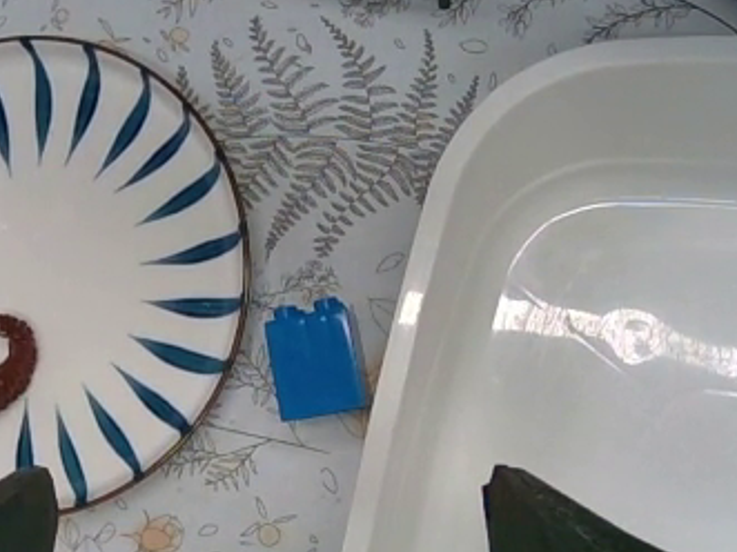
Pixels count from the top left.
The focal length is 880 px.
the plate located at (36,181) distance from the blue block located at (312,348): 14.8 cm
grip width for the blue block: 3.1 cm
the blue block camera distance: 32.3 cm
